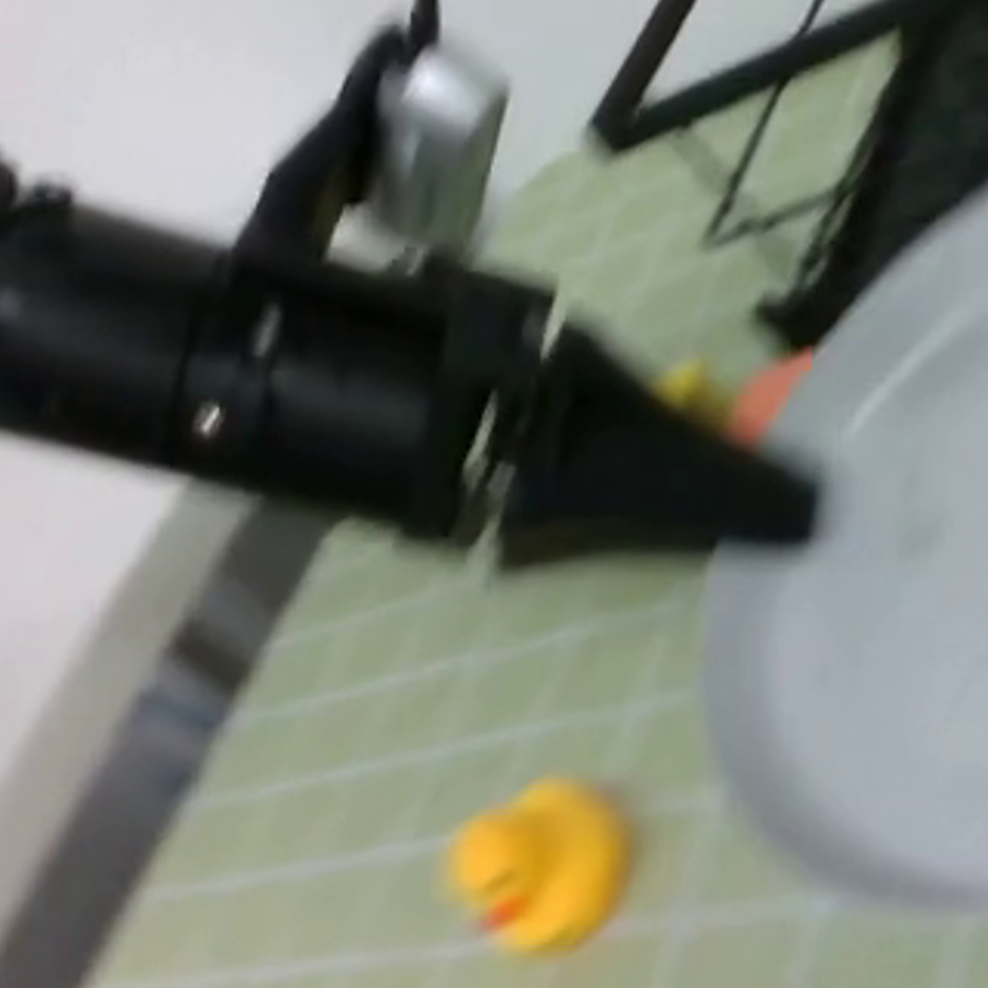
Check whether the width of the rubber duck near (541, 862) is under 0.9 inches. (Y/N)
N
